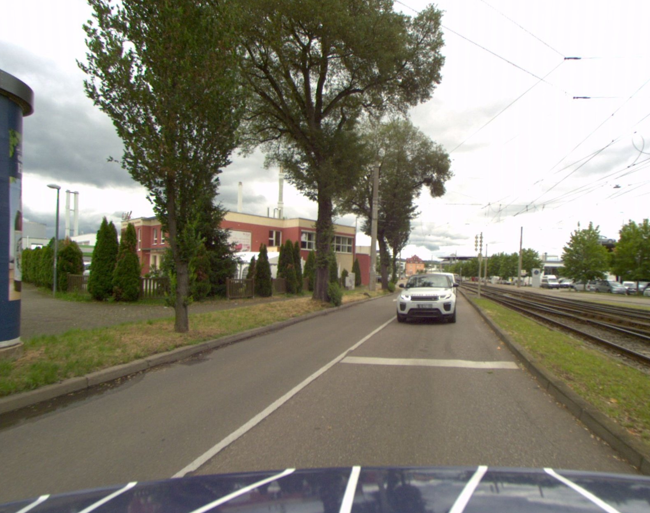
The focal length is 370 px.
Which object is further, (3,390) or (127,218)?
(127,218)

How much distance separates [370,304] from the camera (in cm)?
2096

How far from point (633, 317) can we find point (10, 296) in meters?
20.5

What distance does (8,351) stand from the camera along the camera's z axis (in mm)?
5935

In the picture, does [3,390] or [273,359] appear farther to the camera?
[273,359]

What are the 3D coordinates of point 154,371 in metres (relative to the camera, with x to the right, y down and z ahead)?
(-2.93, 2.03, 6.72)

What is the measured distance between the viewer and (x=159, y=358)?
23.3 feet

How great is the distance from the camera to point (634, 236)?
36.5 m

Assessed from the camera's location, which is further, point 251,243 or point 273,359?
point 251,243

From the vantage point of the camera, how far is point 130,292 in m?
16.1

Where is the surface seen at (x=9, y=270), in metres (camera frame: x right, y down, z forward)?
(-4.61, 0.22, 5.99)

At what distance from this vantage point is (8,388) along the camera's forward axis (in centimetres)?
518

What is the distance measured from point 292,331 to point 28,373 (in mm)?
6658

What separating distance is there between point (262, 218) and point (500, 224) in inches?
885

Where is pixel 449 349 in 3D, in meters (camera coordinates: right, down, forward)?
(2.73, 2.01, 7.72)

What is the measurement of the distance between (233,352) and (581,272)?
56.2 metres

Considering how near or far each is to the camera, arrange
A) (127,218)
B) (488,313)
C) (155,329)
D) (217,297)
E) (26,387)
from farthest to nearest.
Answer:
(127,218)
(217,297)
(488,313)
(155,329)
(26,387)

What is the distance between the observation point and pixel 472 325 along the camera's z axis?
11.5 metres

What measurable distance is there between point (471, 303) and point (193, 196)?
55.8 ft

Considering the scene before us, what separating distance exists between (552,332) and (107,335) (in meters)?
11.4

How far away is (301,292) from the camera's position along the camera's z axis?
2455cm

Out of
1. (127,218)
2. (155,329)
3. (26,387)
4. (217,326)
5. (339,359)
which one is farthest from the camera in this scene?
(127,218)

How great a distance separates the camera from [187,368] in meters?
7.36
